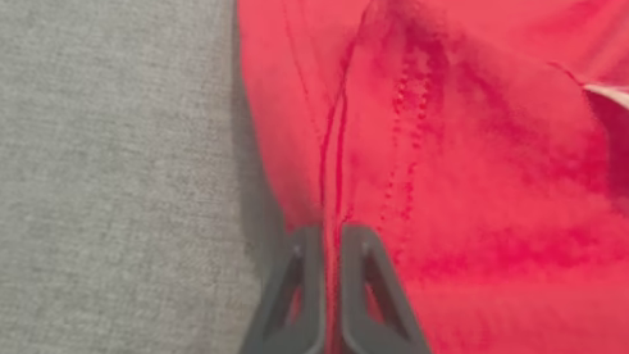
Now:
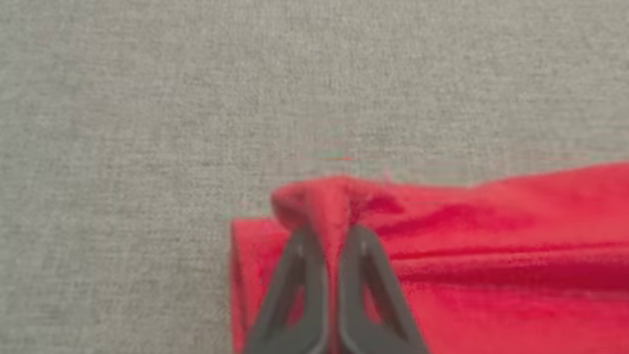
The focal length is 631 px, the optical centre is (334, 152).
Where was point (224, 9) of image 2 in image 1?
out of view
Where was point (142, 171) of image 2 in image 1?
[90, 61]
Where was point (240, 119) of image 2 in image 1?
[192, 34]
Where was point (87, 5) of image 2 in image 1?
out of view
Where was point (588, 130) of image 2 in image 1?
hidden
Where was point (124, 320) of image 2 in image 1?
[49, 180]
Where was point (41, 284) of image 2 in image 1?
out of view
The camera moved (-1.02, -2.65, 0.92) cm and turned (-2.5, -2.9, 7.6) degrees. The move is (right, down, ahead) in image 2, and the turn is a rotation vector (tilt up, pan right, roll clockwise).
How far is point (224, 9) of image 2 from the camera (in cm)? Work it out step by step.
Match in image 1: out of view, so can't triangulate
Estimated depth ≈ 19.2 cm
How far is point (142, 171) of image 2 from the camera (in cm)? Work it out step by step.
Match in image 1: (90, 61)
Lens distortion: small
Without the rotation = (90, 61) rotated by (2.5, 2.9, -7.6) degrees = (113, 65)
Shift in y = 65 − 171 = -106 px
Pixels from centre = 65 − 152 = -87 px
Depth = (focal length × move down − pixels from centre × move ahead) / shift = (631 × (-2.65) − (-87) × 0.92) / (-106) = (-1672.15 − (-80.04)) / (-106) = -1592.11 / (-106) = 15.0 cm
